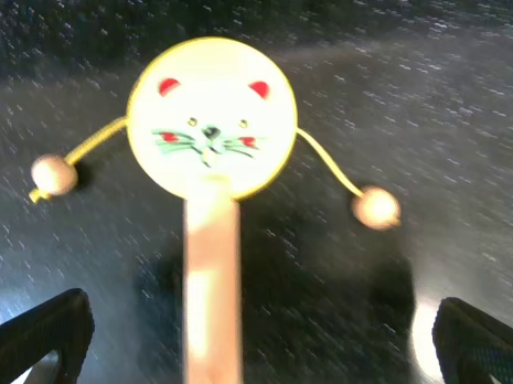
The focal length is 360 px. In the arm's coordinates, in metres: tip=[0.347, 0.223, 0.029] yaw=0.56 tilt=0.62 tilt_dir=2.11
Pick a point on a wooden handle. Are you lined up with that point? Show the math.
Wooden handle: pixel (212, 214)
Spot straight below the gripper: (270, 279)
Offset right in the picture ≈ -0.017 m
Offset up in the picture ≈ 0.021 m
Picture right, in the arm's axes = (cos(yaw), sin(yaw)) = (cos(0.56), sin(0.56)) = (0.847, 0.531)
Picture up, in the arm's axes = (-sin(yaw), cos(yaw)) = (-0.531, 0.847)
Move = offset right × picture right + offset up × picture up = -0.017 × (0.847, 0.531) + 0.021 × (-0.531, 0.847) = (-0.026, 0.009) m
Target = tip + move = (0.347, 0.223) + (-0.026, 0.009) = (0.321, 0.232) m
Length of the move = √((-0.026)² + 0.009²) = 0.028 m
Lined up (within 0.02 m)? 0.028 ≥ 0.02, so no
